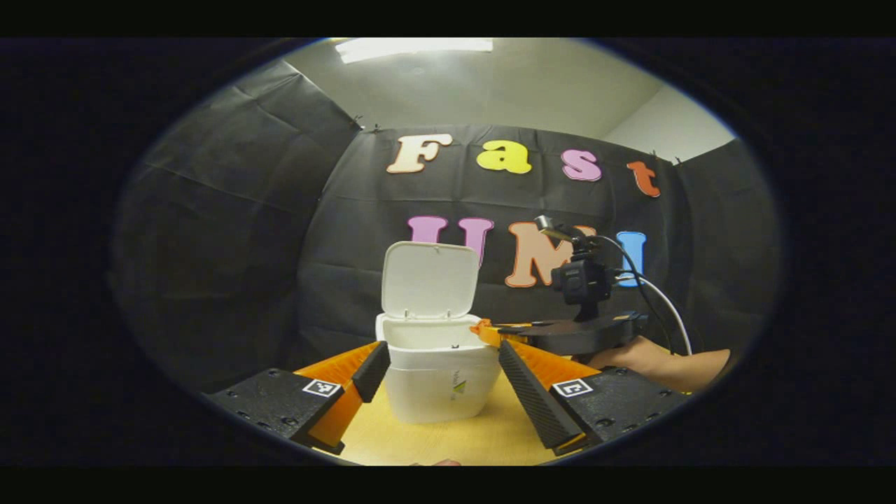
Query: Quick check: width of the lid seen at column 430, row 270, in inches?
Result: roughly 7.6 in
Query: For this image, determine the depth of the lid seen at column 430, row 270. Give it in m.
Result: Looks like 0.434 m.
